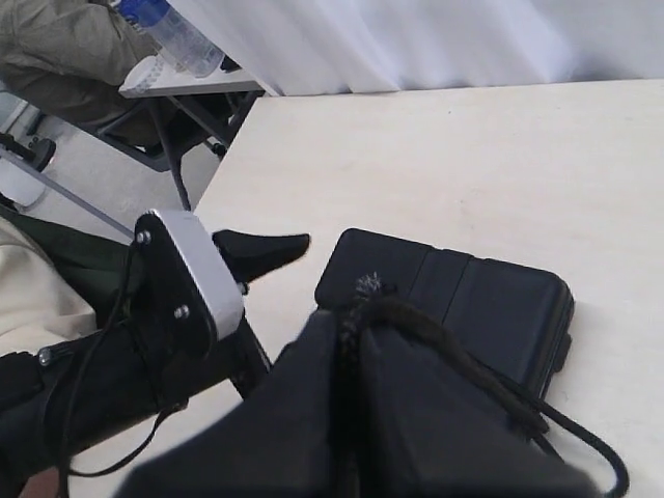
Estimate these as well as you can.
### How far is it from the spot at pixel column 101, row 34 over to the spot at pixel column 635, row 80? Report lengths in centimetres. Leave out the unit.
107.8

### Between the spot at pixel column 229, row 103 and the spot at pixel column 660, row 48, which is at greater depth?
spot at pixel column 229, row 103

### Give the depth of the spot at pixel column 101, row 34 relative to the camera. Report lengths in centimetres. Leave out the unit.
115.3

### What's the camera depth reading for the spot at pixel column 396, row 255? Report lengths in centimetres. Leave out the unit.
46.8

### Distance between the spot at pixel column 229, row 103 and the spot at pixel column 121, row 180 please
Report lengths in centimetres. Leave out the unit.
184.0

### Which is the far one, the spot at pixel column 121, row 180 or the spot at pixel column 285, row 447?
spot at pixel column 121, row 180

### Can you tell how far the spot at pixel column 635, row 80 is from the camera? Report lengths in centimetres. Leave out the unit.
50.1

